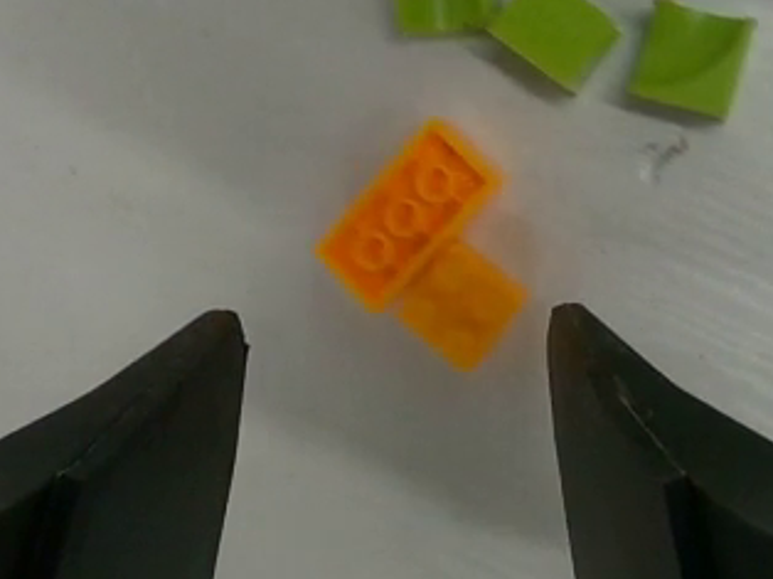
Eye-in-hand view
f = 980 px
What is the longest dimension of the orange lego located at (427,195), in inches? ~1.3 in
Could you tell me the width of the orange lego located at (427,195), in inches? ~0.6 in
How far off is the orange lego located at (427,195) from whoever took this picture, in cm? ~16.4 cm
